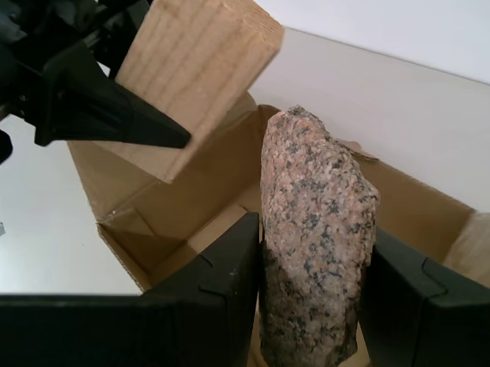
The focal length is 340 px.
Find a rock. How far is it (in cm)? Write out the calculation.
Position in the image: (320, 204)
Endpoints: (265, 239), (374, 239)
Size in pixels = 374 − 265 = 109 px
Physical size ≈ 2.6 cm
Depth = focal length × physical size ÷ size in pixels = 340 × 2.6 ÷ 109 = 8.1 cm
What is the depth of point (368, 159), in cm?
28.4
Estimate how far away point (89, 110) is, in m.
0.16
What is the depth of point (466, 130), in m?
0.44
